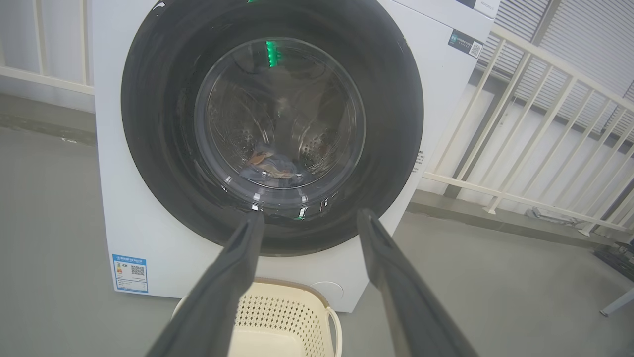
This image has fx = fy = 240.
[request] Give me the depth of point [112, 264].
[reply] roughly 18.4 in
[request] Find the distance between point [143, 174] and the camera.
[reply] roughly 14.6 in
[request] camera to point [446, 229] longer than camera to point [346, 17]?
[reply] yes
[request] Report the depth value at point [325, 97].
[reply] roughly 16.6 in
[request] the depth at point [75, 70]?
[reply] roughly 35.7 in
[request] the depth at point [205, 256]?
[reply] roughly 19.0 in
